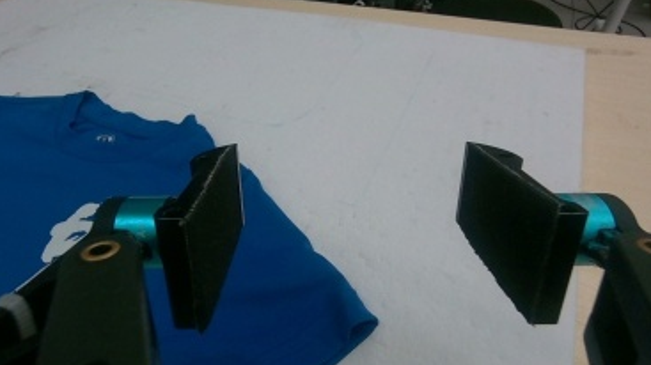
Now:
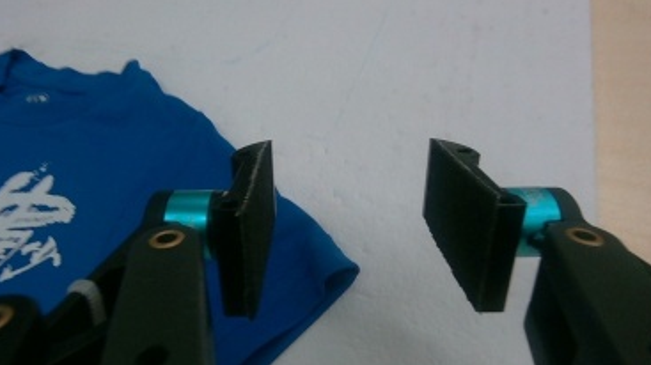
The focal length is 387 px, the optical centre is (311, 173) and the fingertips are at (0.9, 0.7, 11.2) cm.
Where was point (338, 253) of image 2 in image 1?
[362, 307]
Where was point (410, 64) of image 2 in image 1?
[429, 148]
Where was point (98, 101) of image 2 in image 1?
[157, 147]
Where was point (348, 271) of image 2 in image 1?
[369, 323]
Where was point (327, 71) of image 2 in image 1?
[357, 145]
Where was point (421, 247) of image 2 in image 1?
[430, 309]
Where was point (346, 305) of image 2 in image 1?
[365, 352]
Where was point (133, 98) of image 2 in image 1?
[190, 149]
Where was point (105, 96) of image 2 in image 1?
[164, 143]
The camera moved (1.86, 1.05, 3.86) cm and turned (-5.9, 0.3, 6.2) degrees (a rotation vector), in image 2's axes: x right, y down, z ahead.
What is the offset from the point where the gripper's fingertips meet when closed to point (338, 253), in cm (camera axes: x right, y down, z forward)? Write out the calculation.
Match in image 1: (362, 307)
Lens distortion: small
Corrected for the turn = (362, 307) rotated by (5.9, -0.3, -6.2) degrees = (370, 258)
Disparity in x = 370 - 338 = 32 px
Pixels from centre = 370 - 311 = 59 px
Depth = (focal length × move right - pixels from centre × move ahead) / disparity = (387 × 1.86 - 59 × 3.86) / 32 = (719.82 - 227.74) / 32 = 492.08 / 32 = 15.4 cm
Right of the camera = (x - centre x) × depth / focal length = (338 - 311) × 15.4 / 387 = 1.1 cm
Down from the camera = (y - centre y) × depth / focal length = (253 - 173) × 15.4 / 387 = 3.2 cm
From the fingertips = (right, down, depth) - fingertips = (1.1, 3.2, 15.4) - (0.9, 0.7, 11.2) = (0.2, 2.5, 4.2) cm
Is that point where the fingertips would close? no
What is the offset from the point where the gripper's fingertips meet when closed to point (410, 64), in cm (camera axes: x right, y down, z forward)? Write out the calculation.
Match in image 1: (429, 148)
Lens distortion: small
Corrected for the turn = (429, 148) rotated by (5.9, -0.3, -6.2) degrees = (423, 95)
Disparity in y = 95 - 64 = 31 px
Pixels from centre = 95 - 173 = -78 px
Depth = (focal length × move down - pixels from centre × move ahead) / disparity = (387 × 1.05 - (-78) × 3.86) / 31 = (406.35 - (-301.08)) / 31 = 707.43 / 31 = 22.8 cm
Right of the camera = (x - centre x) × depth / focal length = (410 - 311) × 22.8 / 387 = 5.8 cm
Down from the camera = (y - centre y) × depth / focal length = (64 - 173) × 22.8 / 387 = -6.4 cm
From the fingertips = (right, down, depth) - fingertips = (5.8, -6.4, 22.8) - (0.9, 0.7, 11.2) = (4.9, -7.1, 11.6) cm
Is that point where the fingertips would close? no
